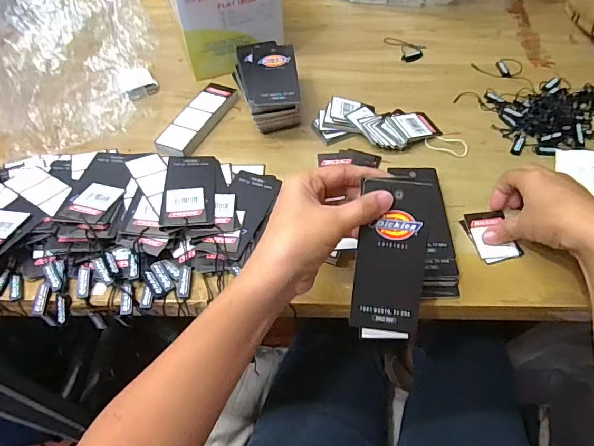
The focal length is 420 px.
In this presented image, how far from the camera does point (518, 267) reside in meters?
0.368

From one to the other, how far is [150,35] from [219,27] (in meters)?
0.081

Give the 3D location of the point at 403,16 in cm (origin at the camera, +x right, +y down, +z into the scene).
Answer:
(16.2, -31.3, 63.6)

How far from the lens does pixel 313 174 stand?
0.294m

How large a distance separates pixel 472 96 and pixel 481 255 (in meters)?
0.231

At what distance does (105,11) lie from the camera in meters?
0.481

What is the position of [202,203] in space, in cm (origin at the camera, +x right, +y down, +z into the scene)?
(-9.0, -1.8, 40.2)

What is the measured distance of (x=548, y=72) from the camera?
53.4cm

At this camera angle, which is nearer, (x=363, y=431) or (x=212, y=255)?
(x=212, y=255)

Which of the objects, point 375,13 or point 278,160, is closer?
point 278,160

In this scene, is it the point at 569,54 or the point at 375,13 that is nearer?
the point at 569,54

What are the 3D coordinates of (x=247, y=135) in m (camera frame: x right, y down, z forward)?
(-0.057, -0.102, 0.489)

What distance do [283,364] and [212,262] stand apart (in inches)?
9.11

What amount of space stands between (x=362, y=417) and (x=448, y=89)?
0.407 m

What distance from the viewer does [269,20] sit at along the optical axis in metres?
0.520

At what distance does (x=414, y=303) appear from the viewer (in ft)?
1.000

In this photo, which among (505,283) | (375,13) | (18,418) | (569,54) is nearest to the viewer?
(505,283)

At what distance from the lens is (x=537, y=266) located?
1.202 feet

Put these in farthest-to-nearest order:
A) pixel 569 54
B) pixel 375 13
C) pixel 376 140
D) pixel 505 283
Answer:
pixel 375 13, pixel 569 54, pixel 376 140, pixel 505 283

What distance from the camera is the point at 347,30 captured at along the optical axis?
61.8 cm

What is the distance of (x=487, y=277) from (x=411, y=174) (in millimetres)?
123

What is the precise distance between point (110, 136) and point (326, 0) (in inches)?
16.27

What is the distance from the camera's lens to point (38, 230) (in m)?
0.378
